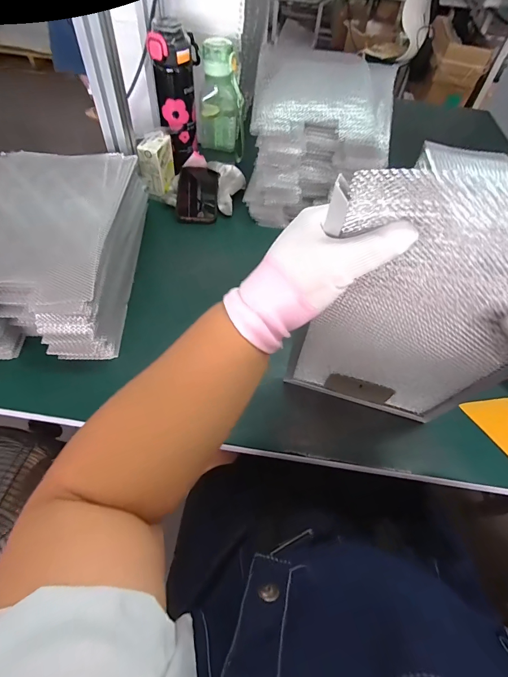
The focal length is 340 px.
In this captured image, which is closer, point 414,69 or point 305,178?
point 305,178

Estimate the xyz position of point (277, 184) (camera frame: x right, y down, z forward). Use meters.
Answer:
(0.043, -0.276, 0.602)

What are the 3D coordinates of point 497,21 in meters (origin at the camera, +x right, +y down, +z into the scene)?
(1.318, -1.719, 1.826)

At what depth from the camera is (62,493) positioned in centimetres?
22.4

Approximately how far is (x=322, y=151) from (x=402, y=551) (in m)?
0.616

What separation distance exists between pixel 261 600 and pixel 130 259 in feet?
1.714

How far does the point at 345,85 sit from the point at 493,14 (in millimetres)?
2115

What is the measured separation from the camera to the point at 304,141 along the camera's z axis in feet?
1.840

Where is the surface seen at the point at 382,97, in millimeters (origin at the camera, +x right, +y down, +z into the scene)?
(211, -395, 553)

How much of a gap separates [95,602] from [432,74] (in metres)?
2.566

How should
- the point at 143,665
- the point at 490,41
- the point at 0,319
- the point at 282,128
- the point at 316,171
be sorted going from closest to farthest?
the point at 143,665, the point at 0,319, the point at 282,128, the point at 316,171, the point at 490,41

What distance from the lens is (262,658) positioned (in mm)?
174

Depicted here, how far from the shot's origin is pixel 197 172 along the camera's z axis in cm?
76.8

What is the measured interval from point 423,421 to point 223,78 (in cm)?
69.9

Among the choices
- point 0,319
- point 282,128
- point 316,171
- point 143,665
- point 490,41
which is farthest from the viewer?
point 490,41

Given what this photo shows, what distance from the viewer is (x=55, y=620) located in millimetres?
153

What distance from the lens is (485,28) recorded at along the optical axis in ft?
6.171

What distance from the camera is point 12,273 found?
17.00 inches

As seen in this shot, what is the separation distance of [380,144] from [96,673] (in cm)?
64.8

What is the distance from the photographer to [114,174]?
551 mm

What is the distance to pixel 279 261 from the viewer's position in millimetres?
231
